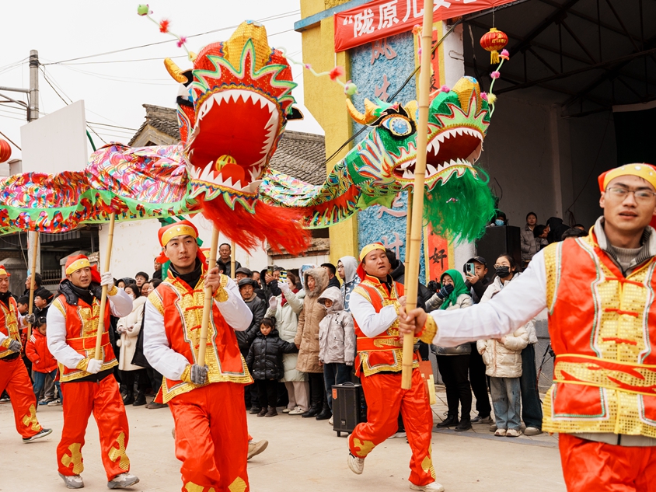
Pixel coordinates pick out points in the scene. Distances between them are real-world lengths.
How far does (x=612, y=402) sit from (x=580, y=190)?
576 inches

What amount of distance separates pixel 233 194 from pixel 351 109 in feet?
3.83

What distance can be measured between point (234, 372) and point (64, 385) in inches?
76.2

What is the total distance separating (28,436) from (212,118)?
15.7 ft

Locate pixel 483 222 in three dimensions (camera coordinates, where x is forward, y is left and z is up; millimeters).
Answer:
(4500, -964, 144)

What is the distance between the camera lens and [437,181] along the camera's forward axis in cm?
446

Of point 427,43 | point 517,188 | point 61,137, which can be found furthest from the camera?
point 517,188

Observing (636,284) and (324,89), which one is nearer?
(636,284)

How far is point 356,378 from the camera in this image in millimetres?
7236

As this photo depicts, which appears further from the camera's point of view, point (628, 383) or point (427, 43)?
point (427, 43)

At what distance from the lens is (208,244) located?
13.6 meters

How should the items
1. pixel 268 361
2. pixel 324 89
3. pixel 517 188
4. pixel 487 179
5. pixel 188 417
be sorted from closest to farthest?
1. pixel 188 417
2. pixel 487 179
3. pixel 268 361
4. pixel 324 89
5. pixel 517 188

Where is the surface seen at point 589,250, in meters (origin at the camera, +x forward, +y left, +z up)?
(2.69, -0.97, -0.02)

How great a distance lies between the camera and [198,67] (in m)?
4.08

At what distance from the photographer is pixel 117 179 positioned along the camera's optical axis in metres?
5.78

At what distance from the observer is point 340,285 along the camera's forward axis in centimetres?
844

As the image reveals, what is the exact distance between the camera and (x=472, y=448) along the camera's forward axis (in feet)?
19.8

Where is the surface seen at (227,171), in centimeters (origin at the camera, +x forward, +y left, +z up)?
(423, 58, 43)

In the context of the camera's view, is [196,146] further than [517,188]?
No

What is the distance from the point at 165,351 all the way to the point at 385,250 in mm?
2040

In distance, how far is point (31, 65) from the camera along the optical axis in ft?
52.0

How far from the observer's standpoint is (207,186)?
4.19 m

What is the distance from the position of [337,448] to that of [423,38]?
4.24m
